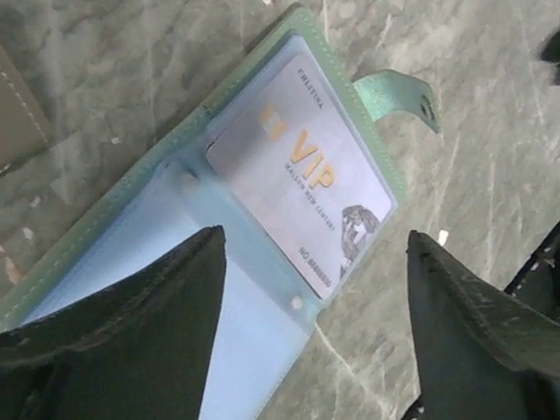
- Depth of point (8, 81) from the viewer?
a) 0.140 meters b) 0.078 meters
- a)
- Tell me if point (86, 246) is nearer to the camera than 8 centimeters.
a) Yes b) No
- b)
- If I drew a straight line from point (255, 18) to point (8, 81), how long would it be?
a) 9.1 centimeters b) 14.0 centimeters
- a)
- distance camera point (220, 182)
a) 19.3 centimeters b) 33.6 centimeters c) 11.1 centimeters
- a)
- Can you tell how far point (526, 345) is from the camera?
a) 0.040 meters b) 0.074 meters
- b)
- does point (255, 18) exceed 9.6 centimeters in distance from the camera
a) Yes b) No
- a)
